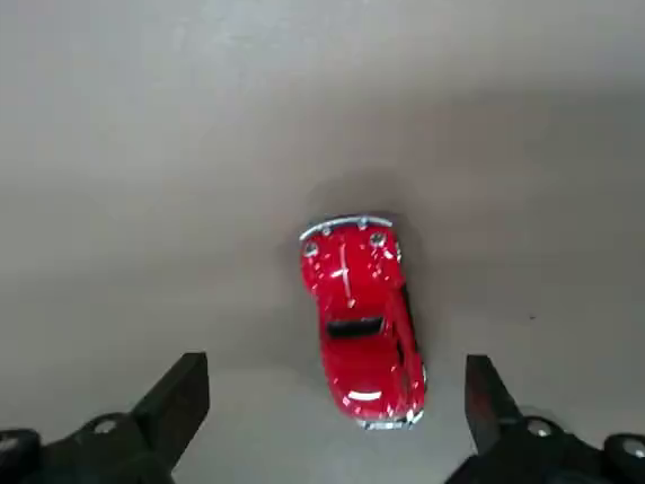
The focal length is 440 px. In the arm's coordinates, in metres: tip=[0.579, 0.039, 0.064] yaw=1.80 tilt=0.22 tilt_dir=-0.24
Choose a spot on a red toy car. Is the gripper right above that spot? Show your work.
Red toy car: at (350, 253)
Going straight down, the gripper lands at: (354, 306)
Offset right in the picture ≈ -0.003 m
Offset up in the picture ≈ 0.022 m
Picture right, in the arm's axes = (cos(yaw), sin(yaw)) = (cos(1.80), sin(1.80)) = (-0.227, 0.974)
Picture up, in the arm's axes = (-sin(yaw), cos(yaw)) = (-0.974, -0.227)
Move = offset right × picture right + offset up × picture up = -0.003 × (-0.227, 0.974) + 0.022 × (-0.974, -0.227) = (-0.021, -0.008) m
Goal = tip + move = (0.579, 0.039) + (-0.021, -0.008) = (0.558, 0.031) m
Distance to move = √((-0.021)² + (-0.008)²) = 0.022 m
Lined up (within 0.02 m)? 0.022 ≥ 0.02, so no
